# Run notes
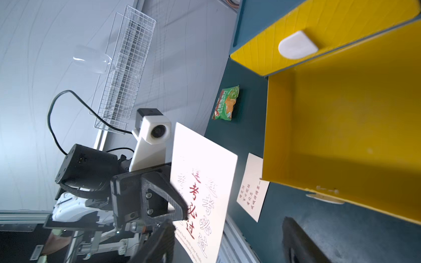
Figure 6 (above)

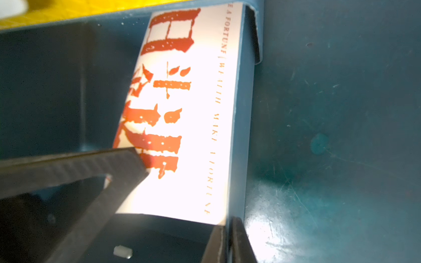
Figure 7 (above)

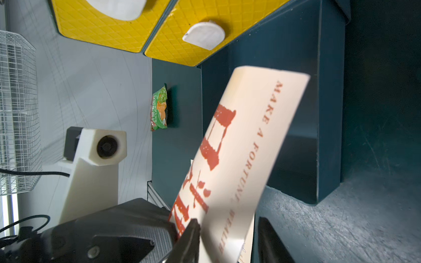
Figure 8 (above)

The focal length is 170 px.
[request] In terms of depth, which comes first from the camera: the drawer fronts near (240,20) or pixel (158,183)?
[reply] The drawer fronts near (240,20), by the look of it.
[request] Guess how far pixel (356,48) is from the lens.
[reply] That's 15.7 centimeters.
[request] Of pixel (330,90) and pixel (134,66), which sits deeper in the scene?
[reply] Pixel (134,66) is more distant.
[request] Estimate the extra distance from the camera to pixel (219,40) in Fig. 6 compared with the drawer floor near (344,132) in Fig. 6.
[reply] By about 54.6 centimeters.
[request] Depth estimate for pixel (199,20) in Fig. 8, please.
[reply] Estimated at 15.7 centimeters.
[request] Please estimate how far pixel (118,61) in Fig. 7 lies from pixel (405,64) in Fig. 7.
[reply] Around 24.5 centimeters, point to point.
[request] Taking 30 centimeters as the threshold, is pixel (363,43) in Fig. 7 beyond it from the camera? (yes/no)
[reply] No
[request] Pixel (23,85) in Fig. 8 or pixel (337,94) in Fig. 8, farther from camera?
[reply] That would be pixel (23,85) in Fig. 8.
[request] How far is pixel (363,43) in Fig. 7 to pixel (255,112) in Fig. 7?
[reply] Around 9.0 centimeters.
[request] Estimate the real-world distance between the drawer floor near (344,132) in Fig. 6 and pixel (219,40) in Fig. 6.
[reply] About 69.1 centimeters.
